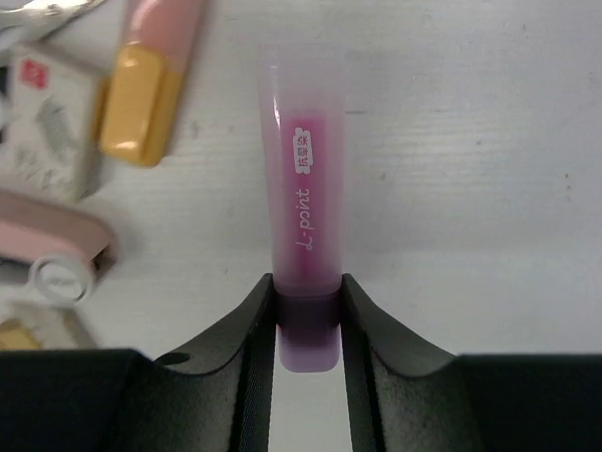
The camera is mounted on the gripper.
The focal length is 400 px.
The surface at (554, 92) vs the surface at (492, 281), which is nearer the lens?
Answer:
Should be the surface at (554, 92).
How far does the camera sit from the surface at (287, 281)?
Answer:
5.0 inches.
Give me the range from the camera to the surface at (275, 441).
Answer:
Estimated at 9.9 inches.
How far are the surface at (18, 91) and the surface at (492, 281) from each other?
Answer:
It's about 8.8 inches.
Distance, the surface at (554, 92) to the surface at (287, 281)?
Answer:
Approximately 5.1 inches.
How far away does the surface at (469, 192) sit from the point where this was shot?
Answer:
About 6.8 inches.
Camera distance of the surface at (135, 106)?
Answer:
Looks like 6.0 inches.
